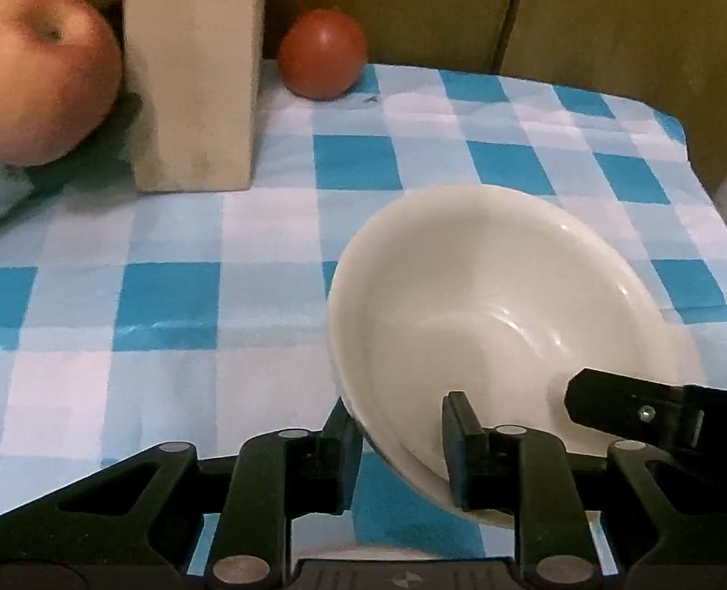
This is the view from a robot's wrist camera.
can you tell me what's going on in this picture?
a black gripper is at the rim of a tilted white bowl on a checked tablecloth, with some round produce and a pale wooden block further back.
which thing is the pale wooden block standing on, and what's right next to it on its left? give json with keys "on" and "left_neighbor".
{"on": "checked tablecloth", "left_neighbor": "apple"}
camera to the tomato @ [324, 53] distance pls
[millimeters]
It's roughly 359mm from the lens.
How much further from the lens than the cream bowl @ [504, 314] is the wooden knife block @ [196, 6]? [millimeters]
by 53mm
Quick one: the apple @ [34, 75] or the blue checked tablecloth @ [115, 299], which is farther out from the camera?
The blue checked tablecloth is the more distant one.
Quick one: depth of the point at [43, 39]? [millimeters]
177mm.
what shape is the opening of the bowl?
the bowl's opening is round.
